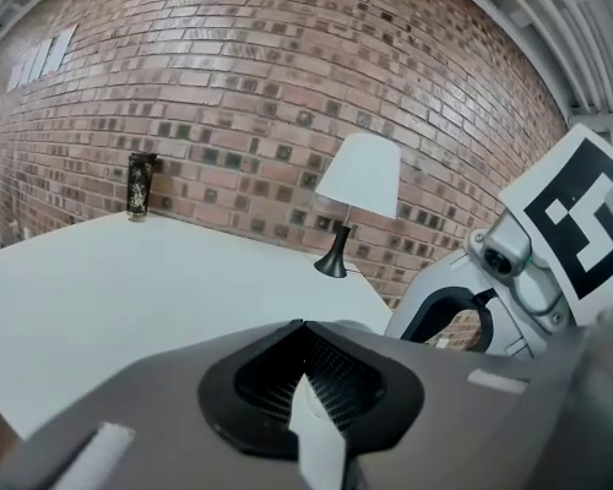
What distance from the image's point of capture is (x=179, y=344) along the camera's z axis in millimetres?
184

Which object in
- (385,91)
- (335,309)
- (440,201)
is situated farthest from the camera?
(440,201)

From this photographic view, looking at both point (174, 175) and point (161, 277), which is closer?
point (161, 277)

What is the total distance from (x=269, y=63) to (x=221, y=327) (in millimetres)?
714

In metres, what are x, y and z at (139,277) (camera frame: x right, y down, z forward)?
(-0.287, 0.060, 0.252)

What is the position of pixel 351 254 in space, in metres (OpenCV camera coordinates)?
(0.159, 0.033, 0.646)

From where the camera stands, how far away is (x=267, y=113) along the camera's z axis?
0.477 m

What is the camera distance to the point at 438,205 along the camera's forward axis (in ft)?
2.051

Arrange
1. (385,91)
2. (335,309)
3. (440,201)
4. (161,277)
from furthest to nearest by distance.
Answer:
(440,201)
(385,91)
(335,309)
(161,277)

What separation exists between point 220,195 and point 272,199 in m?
0.170

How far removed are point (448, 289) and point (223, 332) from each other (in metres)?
0.257

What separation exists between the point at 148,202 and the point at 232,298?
525 millimetres

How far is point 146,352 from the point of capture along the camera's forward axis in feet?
0.503

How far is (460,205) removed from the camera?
637 mm

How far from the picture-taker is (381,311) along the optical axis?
1.293 ft

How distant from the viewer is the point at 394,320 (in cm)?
13.5

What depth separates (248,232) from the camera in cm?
58.5

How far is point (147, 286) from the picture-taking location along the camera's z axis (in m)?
0.245

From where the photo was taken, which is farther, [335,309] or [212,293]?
[335,309]

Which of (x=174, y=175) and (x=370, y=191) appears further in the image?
(x=174, y=175)

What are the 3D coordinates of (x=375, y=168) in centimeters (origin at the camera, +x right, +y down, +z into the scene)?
(15.4, -16.8, 37.4)

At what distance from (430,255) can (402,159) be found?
407 mm

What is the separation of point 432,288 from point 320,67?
2.229ft
